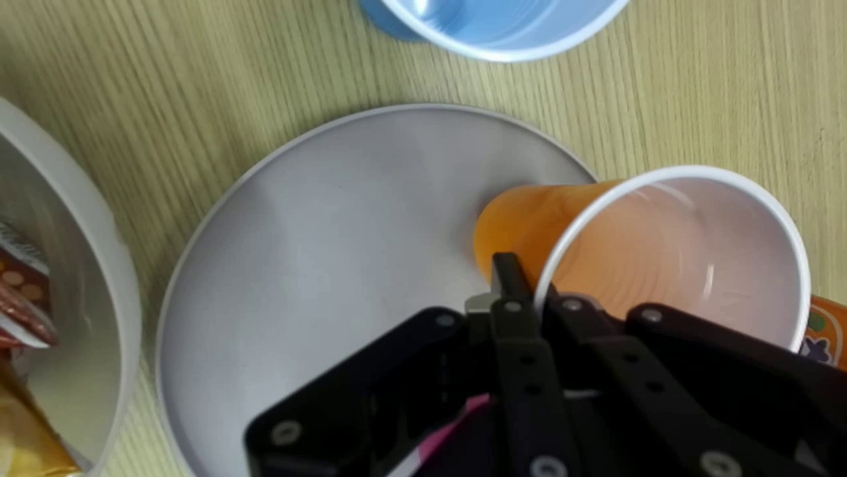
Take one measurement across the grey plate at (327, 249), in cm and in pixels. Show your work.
Physical size ≈ 22.1 cm
Edge pixels: (158, 391), (512, 119)
Apparent size = √((512 - 158)² + (391 - 119)²) = 446 px
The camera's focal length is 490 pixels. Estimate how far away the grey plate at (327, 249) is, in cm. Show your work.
Distance from the camera = focal length × physical size / apparent size = 490 × 22.1 / 446 = 24.3 cm
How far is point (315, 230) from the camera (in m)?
0.242
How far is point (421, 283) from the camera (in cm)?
26.4
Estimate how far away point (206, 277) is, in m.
0.233
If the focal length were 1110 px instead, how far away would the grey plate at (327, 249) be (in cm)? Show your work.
Distance from the camera = focal length × physical size / apparent size = 1110 × 22.1 / 446 = 55.0 cm
